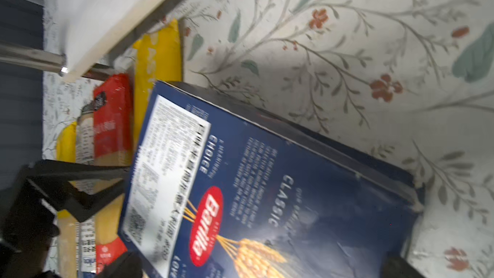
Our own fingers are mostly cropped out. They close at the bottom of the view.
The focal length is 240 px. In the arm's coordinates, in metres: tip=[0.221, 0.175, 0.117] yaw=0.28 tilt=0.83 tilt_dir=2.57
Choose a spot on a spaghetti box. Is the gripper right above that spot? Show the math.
Spaghetti box: at (264, 217)
Where the gripper would land: (299, 240)
Offset right in the picture ~ -0.021 m
Offset up in the picture ~ 0.008 m
Picture right, in the arm's axes = (cos(yaw), sin(yaw)) = (cos(0.28), sin(0.28)) = (0.961, 0.276)
Picture up, in the arm's axes = (-sin(yaw), cos(yaw)) = (-0.276, 0.961)
Move = offset right * picture right + offset up * picture up = -0.021 * (0.961, 0.276) + 0.008 * (-0.276, 0.961) = (-0.022, 0.002) m
New position = tip + move = (0.221, 0.175) + (-0.022, 0.002) = (0.199, 0.177) m
Length of the move = sqrt((-0.022)**2 + 0.002**2) = 0.022 m
Lined up (within 0.02 m)? 0.022 >= 0.02, so no
